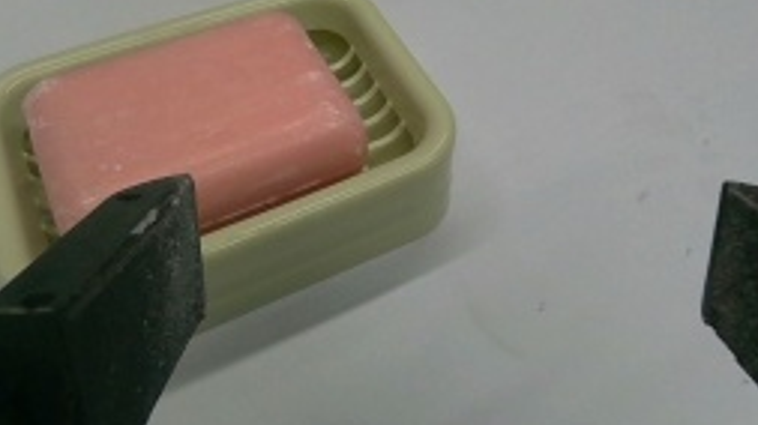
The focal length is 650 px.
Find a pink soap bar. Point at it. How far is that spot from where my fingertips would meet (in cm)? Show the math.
Where the fingertips would meet: pixel (448, 214), depth ~ 11.2 cm
Pink soap bar: pixel (220, 106), depth ~ 16.2 cm
Forward = object depth - fingertip depth = 16.2 - 11.2 = 5.0 cm
Right of the fingertips ~ -5.2 cm
Down from the fingertips ~ -2.4 cm
Distance = sqrt(forward**2 + right**2 + down**2) = sqrt(5.0**2 + (-5.2)**2 + (-2.4)**2) = 7.6 cm
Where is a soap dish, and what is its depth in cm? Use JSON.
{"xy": [298, 243], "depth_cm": 16.6}
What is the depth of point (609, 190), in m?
0.21
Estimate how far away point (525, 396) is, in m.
0.17
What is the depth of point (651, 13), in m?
0.26
